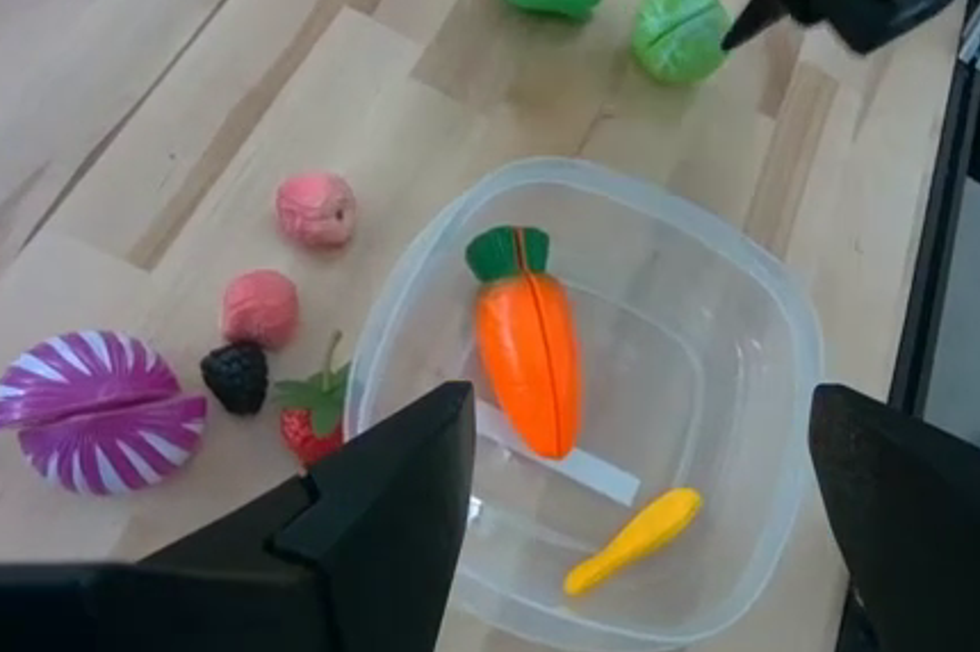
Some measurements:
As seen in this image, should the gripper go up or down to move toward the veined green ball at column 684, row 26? Up.
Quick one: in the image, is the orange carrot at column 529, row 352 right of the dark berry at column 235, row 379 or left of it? Right.
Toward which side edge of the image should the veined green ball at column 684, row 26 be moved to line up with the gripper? Left.
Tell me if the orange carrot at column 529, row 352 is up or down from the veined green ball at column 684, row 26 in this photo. Down.
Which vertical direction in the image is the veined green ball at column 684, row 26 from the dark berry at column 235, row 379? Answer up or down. Up.
